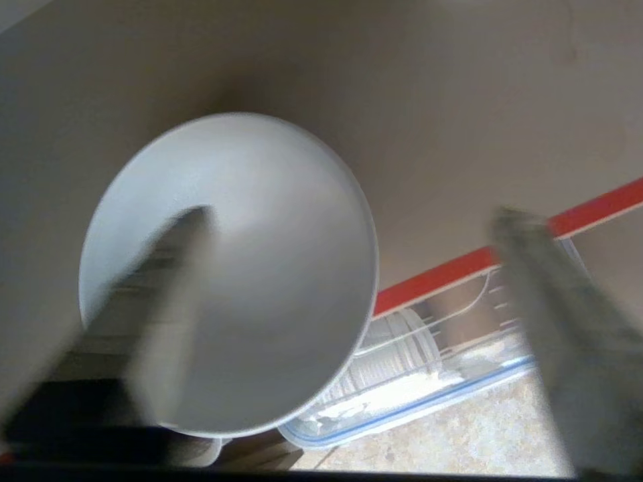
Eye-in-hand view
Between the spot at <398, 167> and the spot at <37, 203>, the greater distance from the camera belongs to the spot at <37, 203>.
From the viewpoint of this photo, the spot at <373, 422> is 15.0 in away.
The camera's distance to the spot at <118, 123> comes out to 10.6 in.
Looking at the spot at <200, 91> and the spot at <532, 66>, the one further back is the spot at <200, 91>.
